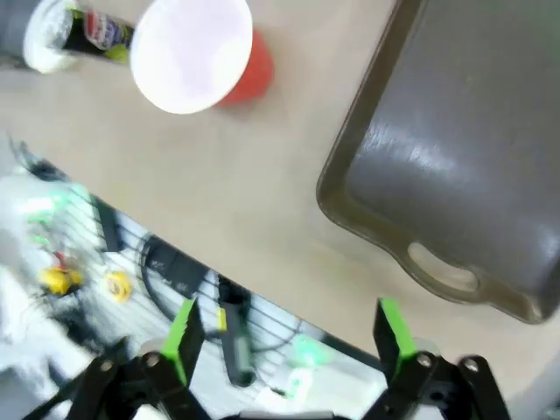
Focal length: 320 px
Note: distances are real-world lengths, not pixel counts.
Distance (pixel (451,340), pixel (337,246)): 17 cm
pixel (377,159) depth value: 28 cm
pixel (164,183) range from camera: 35 cm
